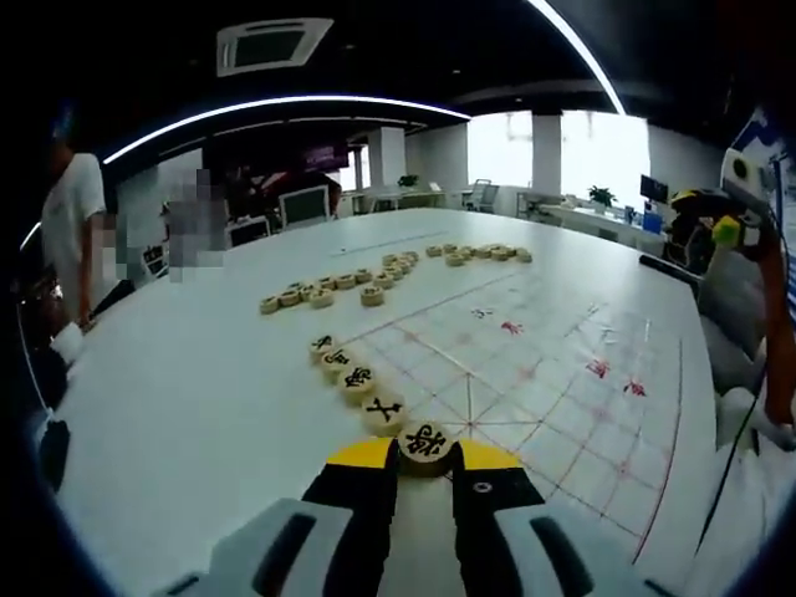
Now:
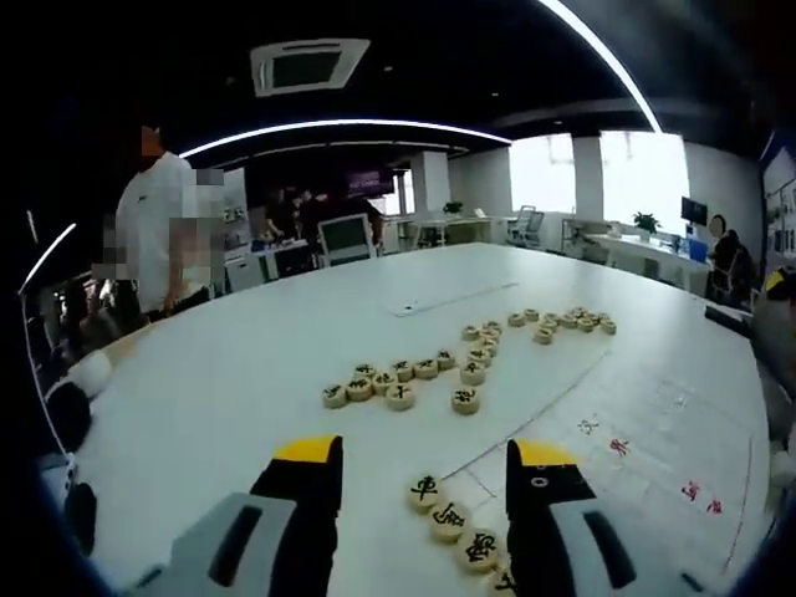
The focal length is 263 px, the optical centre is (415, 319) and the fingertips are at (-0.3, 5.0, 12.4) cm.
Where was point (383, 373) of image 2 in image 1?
[309, 285]
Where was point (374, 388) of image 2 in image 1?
[301, 295]
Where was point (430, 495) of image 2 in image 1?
[326, 346]
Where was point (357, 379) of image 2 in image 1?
[288, 291]
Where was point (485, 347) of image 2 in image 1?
[398, 266]
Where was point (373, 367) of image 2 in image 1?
[303, 283]
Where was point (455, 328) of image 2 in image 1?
[379, 258]
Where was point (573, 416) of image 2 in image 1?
[469, 307]
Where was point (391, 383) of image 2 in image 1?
[314, 290]
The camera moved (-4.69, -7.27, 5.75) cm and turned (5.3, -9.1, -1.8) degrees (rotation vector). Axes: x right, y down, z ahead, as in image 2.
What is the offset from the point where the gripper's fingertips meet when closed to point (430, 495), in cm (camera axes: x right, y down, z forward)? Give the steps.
Match in image 1: (326, 346)
Lens distortion: too large to triangulate
Depth ≈ 13.6 cm
Right of the camera ≈ 0.9 cm
Down from the camera ≈ 10.9 cm
From the fingertips = (right, down, depth) − fingertips = (0.9, 10.9, 13.6) − (-0.3, 5.0, 12.4) = (1.2, 5.9, 1.2) cm
Would closing now pinch that exact spot? no
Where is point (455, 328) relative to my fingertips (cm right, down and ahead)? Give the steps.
Match in image 1: (379, 258)
Lens distortion: small
With the camera's turn undone = (379, 258) rotated by (-5.3, 9.1, 1.8) degrees = (423, 283)
Parallax in y = 283 − 328 = -45 px
Pixels from centre = 283 − 319 = -36 px
Depth = (focal length × move down − pixels from centre × move ahead) ÷ parallax = (263 × (-7.27) − (-36) × 5.75) ÷ (-45) = (-1912.01 − (-207)) ÷ (-45) = -1705.01 ÷ (-45) = 37.9 cm
Right of the camera = (x − centre x) × depth ÷ focal length = (455 − 415) × 37.9 ÷ 263 = 5.8 cm
Down from the camera = (y − centre y) × depth ÷ focal length = (328 − 319) × 37.9 ÷ 263 = 1.3 cm
From the fingertips = (right, down, depth) − fingertips = (5.8, 1.3, 37.9) − (-0.3, 5.0, 12.4) = (6.1, -3.7, 25.5) cm
Would closing now pinch that exact spot? no
